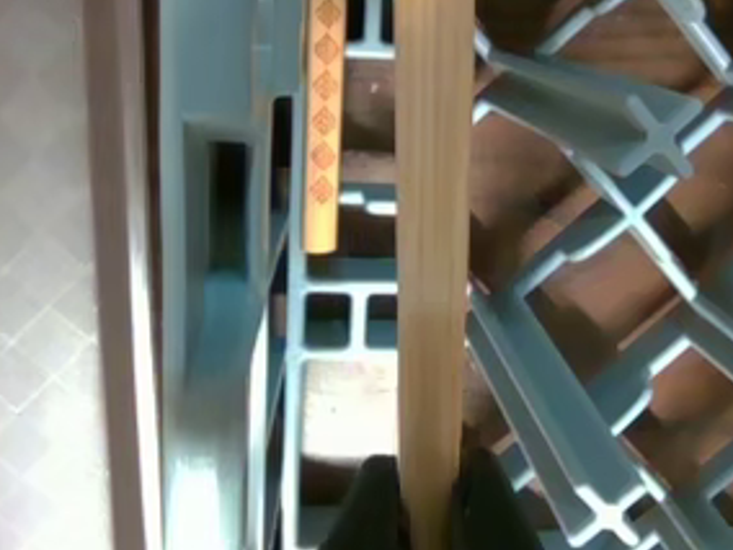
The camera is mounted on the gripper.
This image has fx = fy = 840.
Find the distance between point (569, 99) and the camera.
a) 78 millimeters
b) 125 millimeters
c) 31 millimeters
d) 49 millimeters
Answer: b) 125 millimeters
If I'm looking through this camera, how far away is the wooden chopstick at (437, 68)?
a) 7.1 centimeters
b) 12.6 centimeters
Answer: a) 7.1 centimeters
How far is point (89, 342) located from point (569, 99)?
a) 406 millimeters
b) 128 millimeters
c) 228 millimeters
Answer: b) 128 millimeters
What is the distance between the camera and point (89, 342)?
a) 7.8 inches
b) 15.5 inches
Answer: a) 7.8 inches
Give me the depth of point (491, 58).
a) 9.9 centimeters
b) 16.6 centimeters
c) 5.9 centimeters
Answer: b) 16.6 centimeters
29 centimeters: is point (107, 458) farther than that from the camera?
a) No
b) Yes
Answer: a) No
